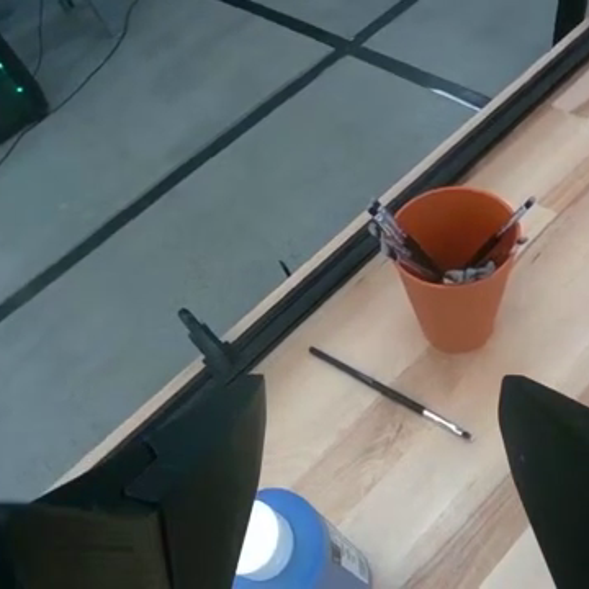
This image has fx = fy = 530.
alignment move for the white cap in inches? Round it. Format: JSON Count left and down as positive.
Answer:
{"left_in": 2, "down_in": 4}
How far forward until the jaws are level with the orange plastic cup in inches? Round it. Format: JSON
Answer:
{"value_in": 10}
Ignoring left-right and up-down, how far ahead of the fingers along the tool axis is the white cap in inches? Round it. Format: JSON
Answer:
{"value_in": 2}
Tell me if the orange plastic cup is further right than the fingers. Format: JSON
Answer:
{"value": true}
